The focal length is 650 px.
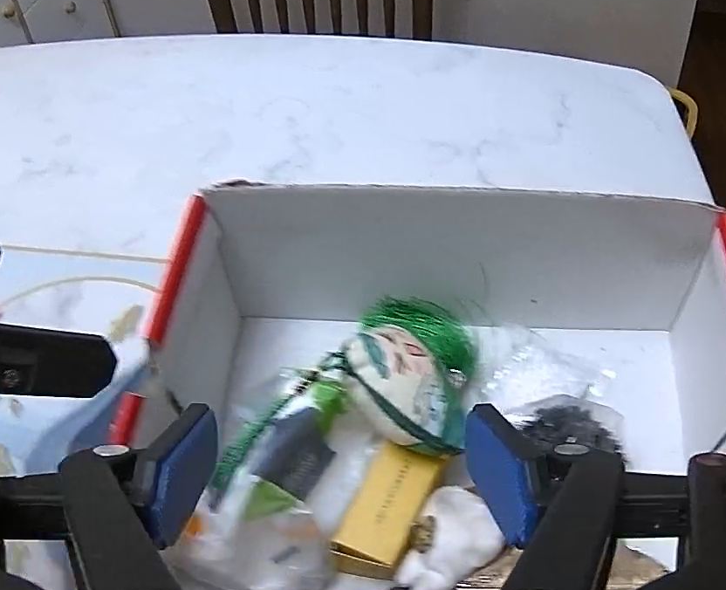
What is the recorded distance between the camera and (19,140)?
556mm

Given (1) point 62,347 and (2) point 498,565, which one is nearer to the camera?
(1) point 62,347

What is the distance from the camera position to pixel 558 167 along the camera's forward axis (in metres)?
0.477

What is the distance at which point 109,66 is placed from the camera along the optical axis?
24.28 inches

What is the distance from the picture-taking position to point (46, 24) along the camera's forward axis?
1.086 meters

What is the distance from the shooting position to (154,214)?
1.563 feet

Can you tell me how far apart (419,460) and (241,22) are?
1.124 metres

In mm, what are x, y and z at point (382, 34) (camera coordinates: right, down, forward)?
(40, -504, 1198)

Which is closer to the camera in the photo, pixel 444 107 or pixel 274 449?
pixel 274 449

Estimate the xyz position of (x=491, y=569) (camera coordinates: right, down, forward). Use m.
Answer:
(0.057, 0.120, 0.265)

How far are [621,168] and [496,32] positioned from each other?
3.013ft

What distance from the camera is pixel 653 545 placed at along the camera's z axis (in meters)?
0.301

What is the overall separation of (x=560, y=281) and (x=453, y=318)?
6.9 centimetres

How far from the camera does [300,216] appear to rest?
1.110 ft

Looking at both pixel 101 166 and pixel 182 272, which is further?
pixel 101 166

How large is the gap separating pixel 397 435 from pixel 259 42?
18.36 inches

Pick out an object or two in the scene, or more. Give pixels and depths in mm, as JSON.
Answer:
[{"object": "yellow packet", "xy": [393, 505], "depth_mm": 299}]

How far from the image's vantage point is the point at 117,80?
598 mm
